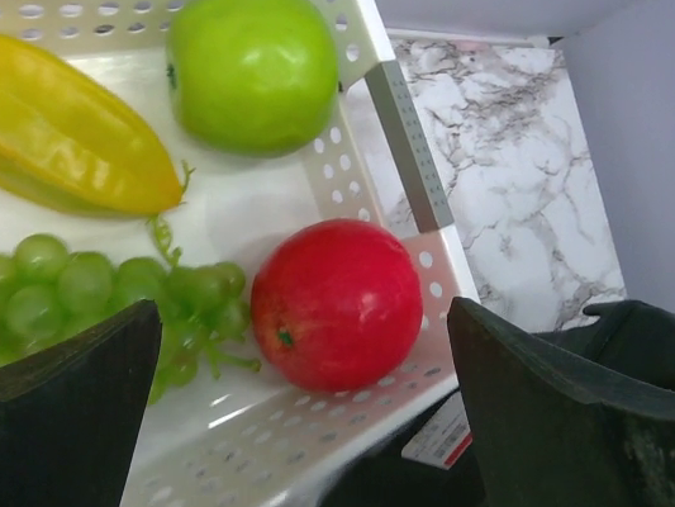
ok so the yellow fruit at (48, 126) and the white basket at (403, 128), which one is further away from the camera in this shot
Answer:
The white basket, by depth.
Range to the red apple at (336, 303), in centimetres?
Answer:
20.3 centimetres, roughly.
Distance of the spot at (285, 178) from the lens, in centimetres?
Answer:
Roughly 27.6 centimetres.
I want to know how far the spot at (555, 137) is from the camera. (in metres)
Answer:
Around 0.429 metres.
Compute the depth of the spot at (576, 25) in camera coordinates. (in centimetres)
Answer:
That's 45.2 centimetres.
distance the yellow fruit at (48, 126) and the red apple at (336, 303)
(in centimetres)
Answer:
12.6 centimetres or so.
